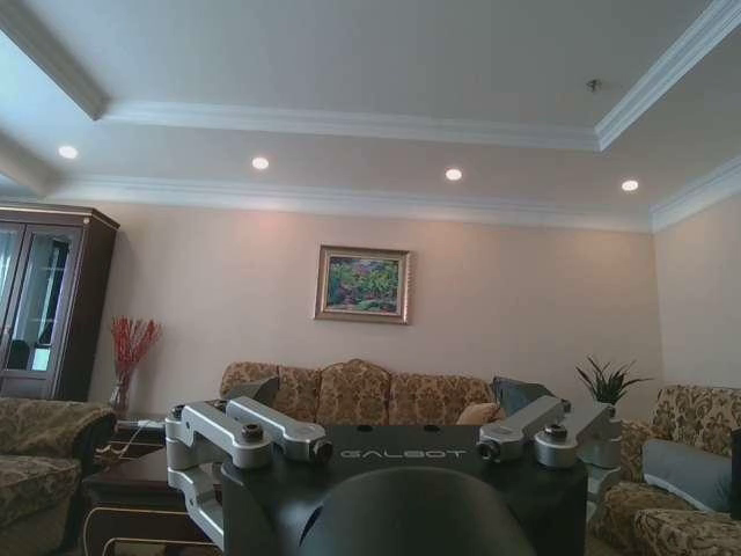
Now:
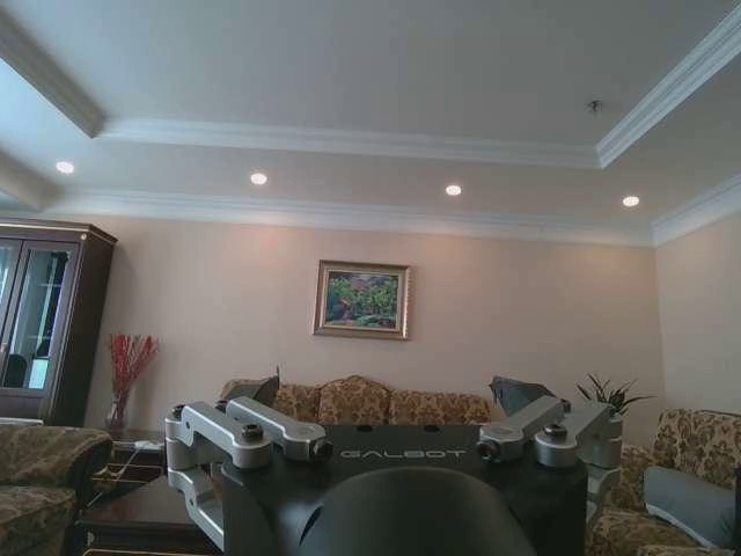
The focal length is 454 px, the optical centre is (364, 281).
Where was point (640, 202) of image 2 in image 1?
[639, 186]
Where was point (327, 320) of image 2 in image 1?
[328, 304]
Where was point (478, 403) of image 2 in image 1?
[479, 385]
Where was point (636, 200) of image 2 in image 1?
[635, 185]
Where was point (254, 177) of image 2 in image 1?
[255, 162]
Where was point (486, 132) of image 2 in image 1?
[486, 114]
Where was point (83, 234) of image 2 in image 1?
[86, 218]
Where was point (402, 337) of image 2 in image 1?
[402, 321]
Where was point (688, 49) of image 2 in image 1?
[686, 24]
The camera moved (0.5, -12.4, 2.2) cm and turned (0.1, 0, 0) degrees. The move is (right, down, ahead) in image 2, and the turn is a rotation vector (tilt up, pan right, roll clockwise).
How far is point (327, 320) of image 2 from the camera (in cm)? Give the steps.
Match in image 1: (328, 304)
Lens distortion: small
Corrected for the turn = (328, 304) rotated by (-0.1, 0, 0) degrees = (328, 305)
Disparity in y = 305 − 320 = -15 px
Pixels from centre = 305 − 281 = 24 px
Depth = (focal length × move down − pixels from centre × move ahead) ÷ disparity = (454 × (-12.4) − 24 × 2.2) ÷ (-15) = (-5629.6 − 52.8) ÷ (-15) = -5682.4 ÷ (-15) = 378.8 cm
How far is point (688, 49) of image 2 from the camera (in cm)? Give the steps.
Match in image 1: (686, 24)
Lens distortion: small
Corrected for the turn = (686, 24) rotated by (-0.1, 0, 0) degrees = (686, 25)
Disparity in y = 25 − 49 = -24 px
Pixels from centre = 25 − 281 = -256 px
Depth = (focal length × move down − pixels from centre × move ahead) ÷ disparity = (454 × (-12.4) − (-256) × 2.2) ÷ (-24) = (-5629.6 − (-563.2)) ÷ (-24) = -5066.4 ÷ (-24) = 211.1 cm
